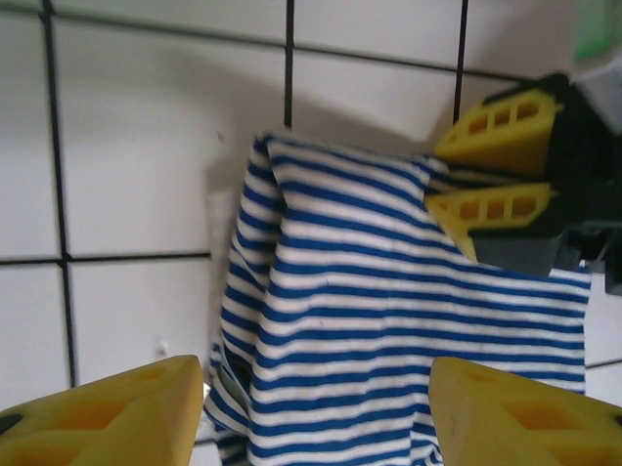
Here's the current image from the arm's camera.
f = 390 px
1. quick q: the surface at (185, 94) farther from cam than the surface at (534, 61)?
no
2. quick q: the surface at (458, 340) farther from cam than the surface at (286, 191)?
yes
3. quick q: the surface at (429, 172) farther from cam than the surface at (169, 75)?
yes
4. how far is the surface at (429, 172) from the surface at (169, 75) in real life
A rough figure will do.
~134 mm
